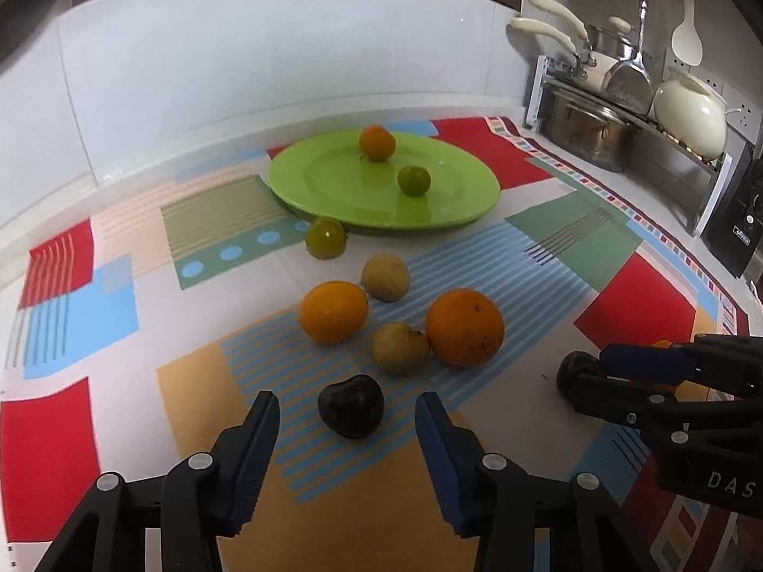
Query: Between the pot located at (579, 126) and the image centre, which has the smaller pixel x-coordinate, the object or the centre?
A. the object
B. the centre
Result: B
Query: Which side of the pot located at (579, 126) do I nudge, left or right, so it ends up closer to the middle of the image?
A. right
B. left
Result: A
